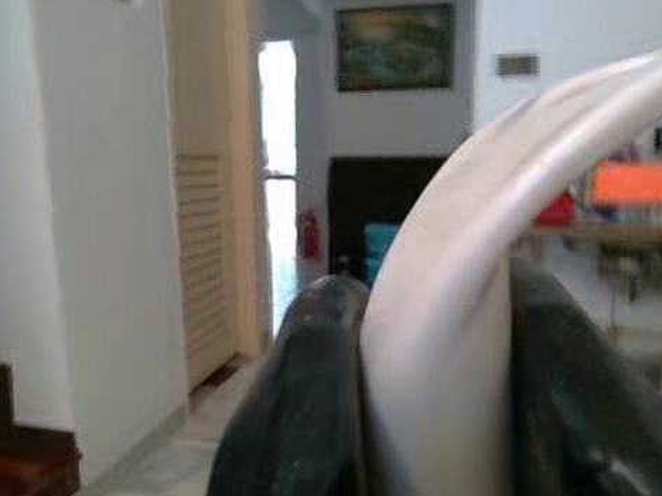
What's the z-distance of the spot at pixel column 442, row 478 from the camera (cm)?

around 6.6 centimetres

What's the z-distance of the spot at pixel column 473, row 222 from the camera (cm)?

around 6.3 centimetres

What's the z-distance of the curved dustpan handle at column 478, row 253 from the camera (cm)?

around 6.1 centimetres

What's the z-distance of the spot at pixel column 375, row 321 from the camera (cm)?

around 6.8 centimetres

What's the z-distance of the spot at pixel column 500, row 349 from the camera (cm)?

around 6.5 centimetres

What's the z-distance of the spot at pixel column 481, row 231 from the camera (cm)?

around 6.2 centimetres

